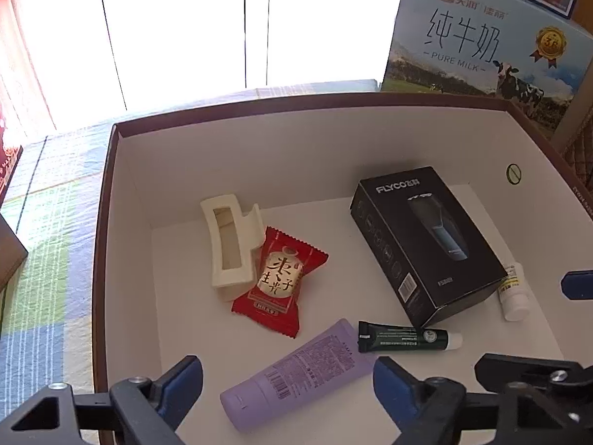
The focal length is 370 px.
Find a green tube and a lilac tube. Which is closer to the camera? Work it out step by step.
Green tube: at (405, 337), depth ≈ 26.0 cm
Lilac tube: at (296, 376), depth ≈ 23.0 cm
Compare the depths: 23.0 < 26.0
Closer: lilac tube
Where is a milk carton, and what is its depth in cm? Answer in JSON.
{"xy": [489, 48], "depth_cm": 33.6}
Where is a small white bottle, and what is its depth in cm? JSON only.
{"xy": [513, 292], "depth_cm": 27.3}
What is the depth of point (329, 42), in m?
1.37
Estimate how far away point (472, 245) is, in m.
0.27
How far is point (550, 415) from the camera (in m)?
0.07
